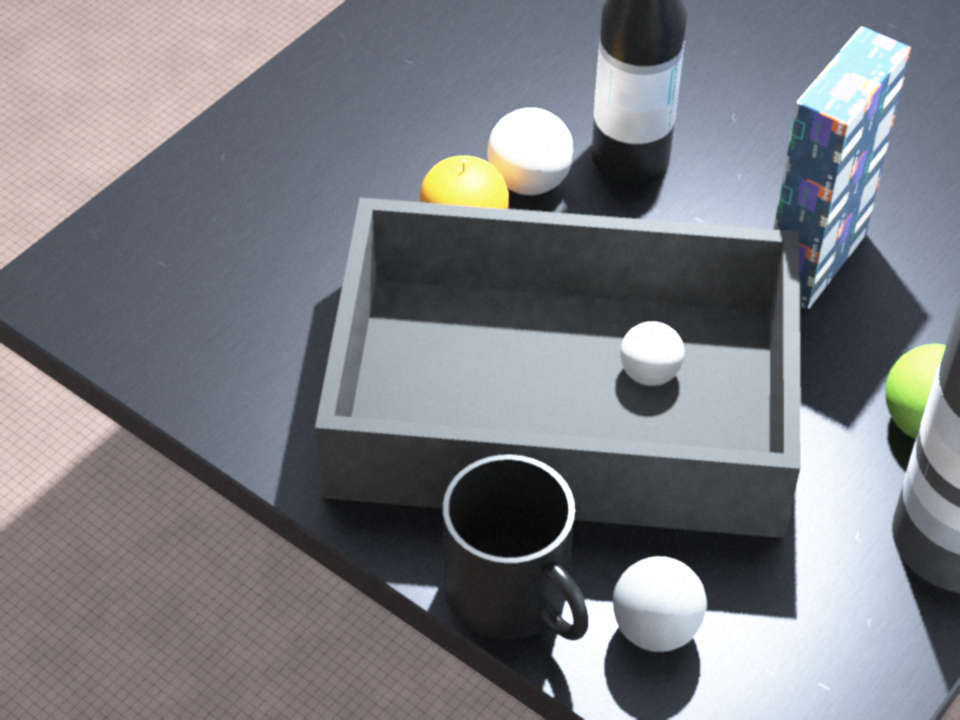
[request] Looking from the camera, how much further away is the spot at pixel (49, 389) than the mug near (511, 526), in meters? Tell me briefly.
[reply] Around 0.86 m, I think.
[request] Distance of the ball near (531, 151) from the lens, in meters? Tell me briefly.
[reply] Around 1.38 m.
[request] What depth does the camera see the box near (839, 155) at, in meters? Tell me briefly.
[reply] It's about 1.24 m away.
[request] which is deeper the spot at pixel (57, 411) or the spot at pixel (605, 301)
Tell me briefly.
[reply] The spot at pixel (57, 411) is further.
[request] Please compute the straight-line distance between the box near (839, 155) and the mug near (511, 526). (Unit: meters) Tell me briefly.
[reply] About 0.32 m.
